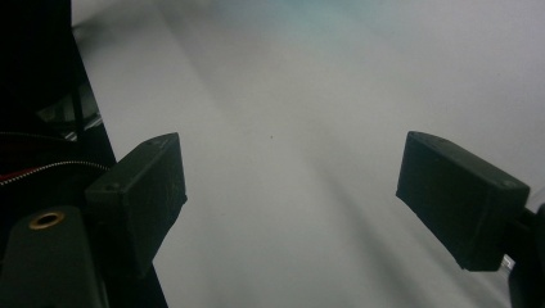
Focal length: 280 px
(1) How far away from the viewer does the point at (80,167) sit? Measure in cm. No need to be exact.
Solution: approximately 25 cm
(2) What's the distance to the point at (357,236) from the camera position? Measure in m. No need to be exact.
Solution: approximately 0.15 m
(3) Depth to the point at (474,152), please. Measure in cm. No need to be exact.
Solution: approximately 15 cm
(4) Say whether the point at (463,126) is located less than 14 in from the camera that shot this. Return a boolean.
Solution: true
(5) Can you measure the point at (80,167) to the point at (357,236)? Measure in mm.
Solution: approximately 245 mm
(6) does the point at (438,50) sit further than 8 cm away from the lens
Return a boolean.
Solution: true
